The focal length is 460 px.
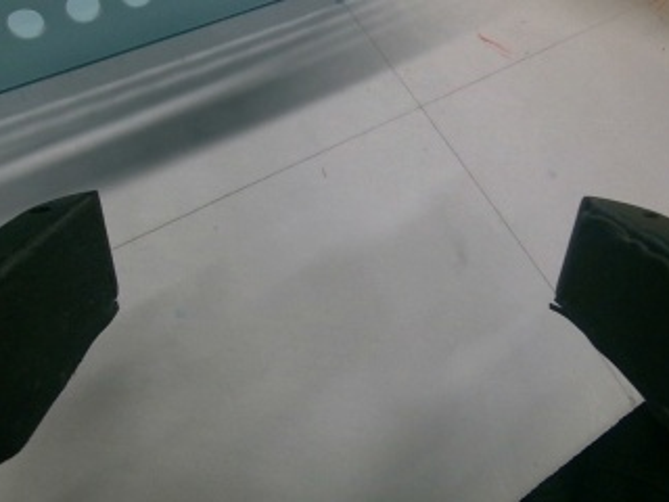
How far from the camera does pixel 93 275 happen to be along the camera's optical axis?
75mm

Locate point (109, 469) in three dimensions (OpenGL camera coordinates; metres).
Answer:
(-0.053, -0.052, -0.104)

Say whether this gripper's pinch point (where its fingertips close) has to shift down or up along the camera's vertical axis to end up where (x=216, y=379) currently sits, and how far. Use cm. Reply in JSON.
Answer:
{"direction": "down", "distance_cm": 3.8}

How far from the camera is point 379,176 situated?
0.474ft

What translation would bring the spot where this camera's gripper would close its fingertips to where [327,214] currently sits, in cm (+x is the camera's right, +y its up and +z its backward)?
(0.0, 0.6, -2.9)

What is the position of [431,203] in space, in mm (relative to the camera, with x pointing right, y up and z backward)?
(30, 15, -144)

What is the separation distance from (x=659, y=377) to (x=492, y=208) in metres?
0.08

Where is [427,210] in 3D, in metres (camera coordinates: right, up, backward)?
(0.029, 0.013, -0.143)

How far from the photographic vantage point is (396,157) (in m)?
0.15

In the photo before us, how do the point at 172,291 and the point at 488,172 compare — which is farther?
the point at 488,172

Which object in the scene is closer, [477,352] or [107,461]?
[107,461]

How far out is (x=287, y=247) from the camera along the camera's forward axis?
5.16 inches

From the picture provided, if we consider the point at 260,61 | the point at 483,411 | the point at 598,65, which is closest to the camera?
the point at 483,411

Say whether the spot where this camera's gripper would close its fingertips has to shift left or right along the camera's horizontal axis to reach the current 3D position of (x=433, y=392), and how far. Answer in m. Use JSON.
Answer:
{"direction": "right", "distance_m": 0.029}

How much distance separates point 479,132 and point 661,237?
94 mm

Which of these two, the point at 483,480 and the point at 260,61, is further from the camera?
the point at 260,61

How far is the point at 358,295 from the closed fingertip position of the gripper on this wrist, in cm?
3.0

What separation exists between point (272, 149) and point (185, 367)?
70 mm

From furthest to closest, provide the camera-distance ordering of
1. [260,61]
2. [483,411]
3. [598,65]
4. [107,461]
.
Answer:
[598,65] → [260,61] → [483,411] → [107,461]

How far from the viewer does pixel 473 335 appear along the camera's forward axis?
0.13m

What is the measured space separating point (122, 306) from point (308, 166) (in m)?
0.07

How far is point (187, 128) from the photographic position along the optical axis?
0.14 meters

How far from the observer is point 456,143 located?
154 millimetres

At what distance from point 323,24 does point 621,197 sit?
0.12 m

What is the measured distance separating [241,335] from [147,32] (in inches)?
3.90

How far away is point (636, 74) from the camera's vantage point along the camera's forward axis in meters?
0.18

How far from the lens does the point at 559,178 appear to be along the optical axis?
156mm
